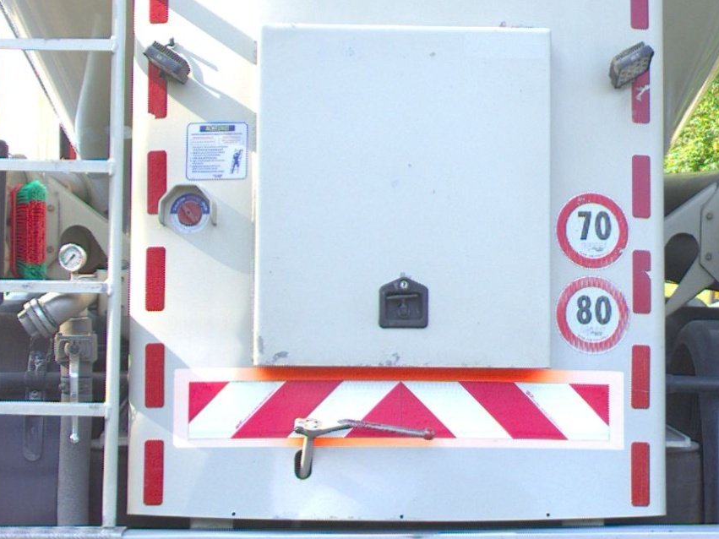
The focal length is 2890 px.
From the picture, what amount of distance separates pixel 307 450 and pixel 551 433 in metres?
0.60

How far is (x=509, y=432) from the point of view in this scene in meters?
7.11

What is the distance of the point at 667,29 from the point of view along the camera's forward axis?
287 inches

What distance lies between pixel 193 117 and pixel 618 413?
1308 millimetres

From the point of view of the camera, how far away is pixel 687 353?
8923 mm

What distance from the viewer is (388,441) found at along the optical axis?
23.3ft

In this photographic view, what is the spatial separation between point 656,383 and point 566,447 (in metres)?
0.30

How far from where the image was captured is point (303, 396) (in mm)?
7113

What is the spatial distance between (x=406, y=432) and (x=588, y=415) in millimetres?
450

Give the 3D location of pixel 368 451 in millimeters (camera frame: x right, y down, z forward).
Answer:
(24, 444, 7118)

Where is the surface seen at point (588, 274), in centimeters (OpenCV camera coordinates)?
(57, 1, 718)

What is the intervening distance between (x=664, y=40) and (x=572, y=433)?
1023 millimetres

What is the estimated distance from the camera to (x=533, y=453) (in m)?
7.12

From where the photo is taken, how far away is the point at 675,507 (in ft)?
23.7

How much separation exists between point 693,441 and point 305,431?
68.4 inches

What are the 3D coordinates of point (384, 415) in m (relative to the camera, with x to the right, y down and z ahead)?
(0.06, 0.35, 7.08)

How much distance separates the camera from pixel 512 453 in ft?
23.3

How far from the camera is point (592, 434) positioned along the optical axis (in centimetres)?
714
